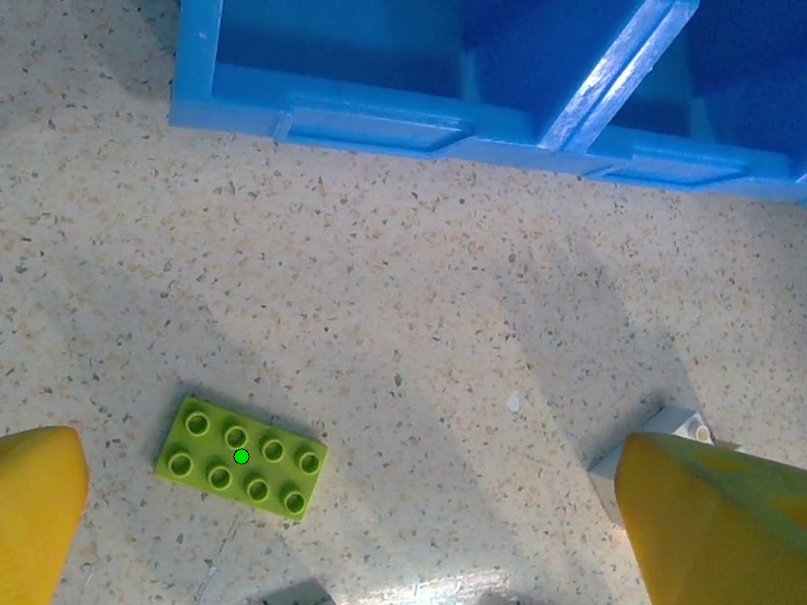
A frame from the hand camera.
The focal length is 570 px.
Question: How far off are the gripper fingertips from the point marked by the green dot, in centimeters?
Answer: 14.6 cm.

